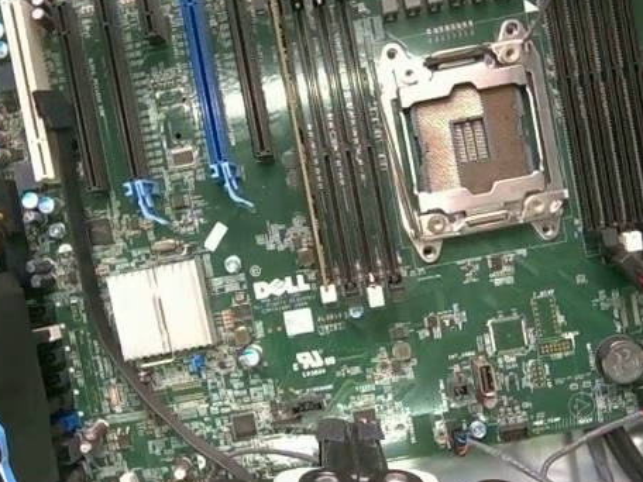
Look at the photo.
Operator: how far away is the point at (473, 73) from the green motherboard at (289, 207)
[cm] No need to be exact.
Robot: 10 cm
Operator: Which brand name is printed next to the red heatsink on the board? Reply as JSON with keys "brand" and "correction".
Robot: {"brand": "Dell", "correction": "The heatsink is white or silver, not red."}
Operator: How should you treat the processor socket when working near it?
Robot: Keep the gripper off the delicate contacts inside the metal frame.
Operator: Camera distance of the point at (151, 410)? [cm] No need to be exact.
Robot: 27 cm
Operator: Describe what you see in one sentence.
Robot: A green Dell motherboard fills the view, with a metal-framed processor socket, memory and expansion slots, a pale heatsink and some loose cables, while gripper tips show at the bottom edge.
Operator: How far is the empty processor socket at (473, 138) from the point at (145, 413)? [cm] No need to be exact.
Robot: 21 cm
